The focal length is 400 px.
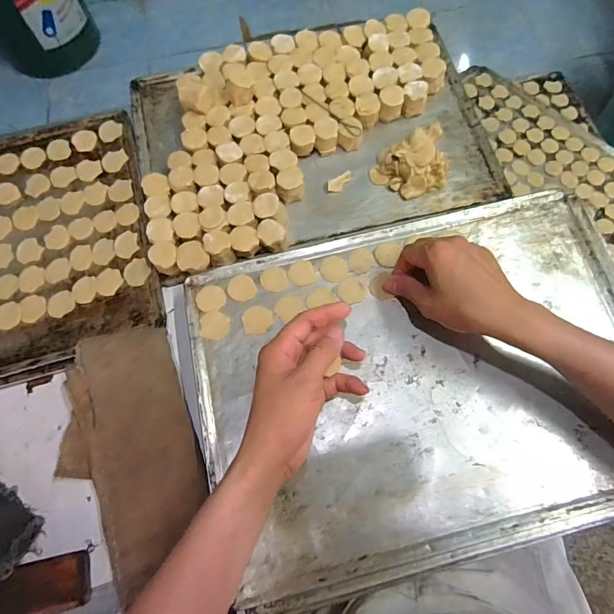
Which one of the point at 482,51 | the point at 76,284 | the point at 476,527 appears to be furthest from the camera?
the point at 482,51

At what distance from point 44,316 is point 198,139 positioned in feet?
0.93

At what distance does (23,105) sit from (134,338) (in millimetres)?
1891

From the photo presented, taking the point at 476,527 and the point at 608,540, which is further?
the point at 608,540

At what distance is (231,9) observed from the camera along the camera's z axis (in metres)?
1.89

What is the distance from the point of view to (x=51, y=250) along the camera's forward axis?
0.53 metres

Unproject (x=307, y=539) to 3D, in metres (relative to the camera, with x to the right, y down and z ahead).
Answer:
(0.002, 0.212, 0.359)

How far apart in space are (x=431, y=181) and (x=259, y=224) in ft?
0.73

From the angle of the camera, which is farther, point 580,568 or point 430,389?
point 580,568

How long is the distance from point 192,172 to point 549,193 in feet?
1.41

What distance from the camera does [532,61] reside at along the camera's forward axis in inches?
65.84

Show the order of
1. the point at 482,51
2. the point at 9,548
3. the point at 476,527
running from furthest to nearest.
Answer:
1. the point at 482,51
2. the point at 9,548
3. the point at 476,527

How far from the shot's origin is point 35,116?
1.83 m

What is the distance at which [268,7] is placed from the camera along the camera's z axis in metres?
1.89

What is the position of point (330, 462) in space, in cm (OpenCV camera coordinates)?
(2.4, 15.3, 38.9)

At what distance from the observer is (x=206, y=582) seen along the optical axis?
0.943 ft

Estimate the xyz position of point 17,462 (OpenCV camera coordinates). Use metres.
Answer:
(-0.305, 0.166, 0.443)

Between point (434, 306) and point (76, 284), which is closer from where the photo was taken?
point (434, 306)

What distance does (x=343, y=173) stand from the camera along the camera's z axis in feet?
1.75

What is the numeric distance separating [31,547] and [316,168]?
0.52 metres

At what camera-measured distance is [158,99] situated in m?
0.61

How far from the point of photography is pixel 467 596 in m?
0.41

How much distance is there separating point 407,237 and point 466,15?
205.7 centimetres
